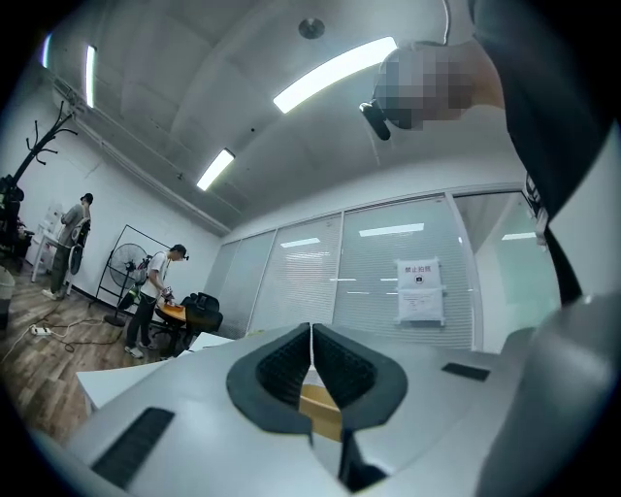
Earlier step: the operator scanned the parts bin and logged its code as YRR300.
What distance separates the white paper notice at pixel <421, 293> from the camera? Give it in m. 0.96
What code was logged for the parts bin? The parts bin's code was logged as YRR300.
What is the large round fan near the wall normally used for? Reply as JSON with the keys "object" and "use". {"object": "fan", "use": "moving air to cool or ventilate a room"}
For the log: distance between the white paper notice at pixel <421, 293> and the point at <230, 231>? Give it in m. 4.32
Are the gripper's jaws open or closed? Nearly closed.
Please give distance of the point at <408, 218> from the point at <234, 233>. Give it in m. 3.82
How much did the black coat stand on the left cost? Can't tell from the photo.
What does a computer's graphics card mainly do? It processes and produces the images shown on the screen.
